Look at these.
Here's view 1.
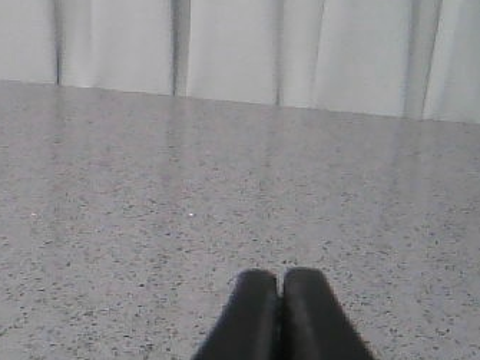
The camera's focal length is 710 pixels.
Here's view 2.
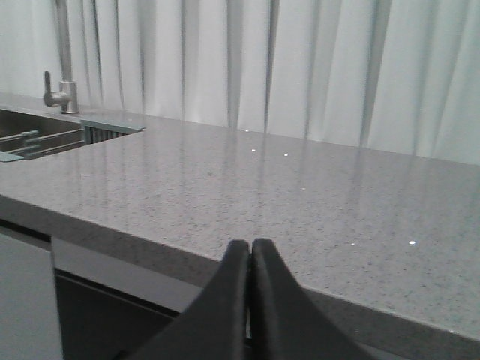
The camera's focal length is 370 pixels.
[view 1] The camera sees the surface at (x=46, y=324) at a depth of 355mm.
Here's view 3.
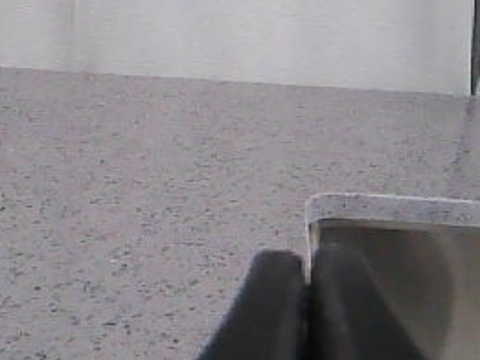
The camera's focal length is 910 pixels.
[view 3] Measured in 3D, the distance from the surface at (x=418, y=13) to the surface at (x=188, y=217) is 252mm.
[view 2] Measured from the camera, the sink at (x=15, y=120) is 1131mm away.
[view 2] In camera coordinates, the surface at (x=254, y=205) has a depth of 529mm.
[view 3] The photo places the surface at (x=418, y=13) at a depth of 604mm.
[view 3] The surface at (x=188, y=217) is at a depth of 445mm.
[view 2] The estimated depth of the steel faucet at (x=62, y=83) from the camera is 1082mm.
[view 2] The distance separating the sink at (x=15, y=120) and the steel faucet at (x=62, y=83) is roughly 201mm.
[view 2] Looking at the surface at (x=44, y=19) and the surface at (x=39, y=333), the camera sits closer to the surface at (x=39, y=333).
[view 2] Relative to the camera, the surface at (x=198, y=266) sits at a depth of 400mm.
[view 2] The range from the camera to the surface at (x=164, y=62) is 1089mm.
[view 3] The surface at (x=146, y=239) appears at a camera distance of 423mm.
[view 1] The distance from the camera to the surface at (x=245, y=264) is 426mm.
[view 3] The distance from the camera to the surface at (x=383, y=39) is 614mm.
